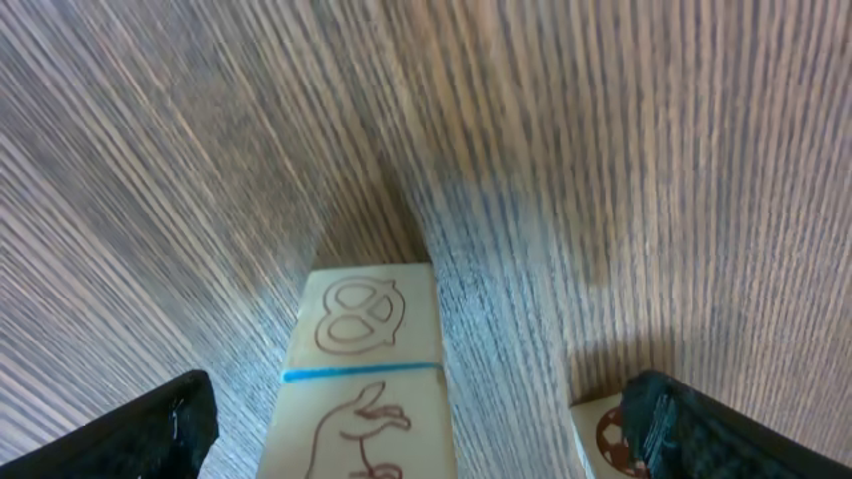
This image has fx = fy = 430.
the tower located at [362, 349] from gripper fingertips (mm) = 24
